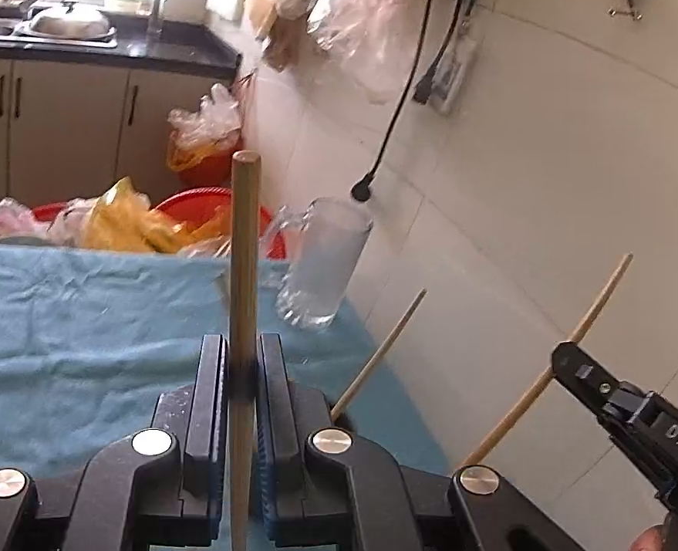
Of the point at (268, 78) and the point at (454, 38), the one farther from the camera is the point at (268, 78).
Depth comparison of the point at (41, 60) and the point at (613, 306): the farther is the point at (41, 60).
Seen from the camera, the point at (600, 359) lies at a depth of 47.0 centimeters.
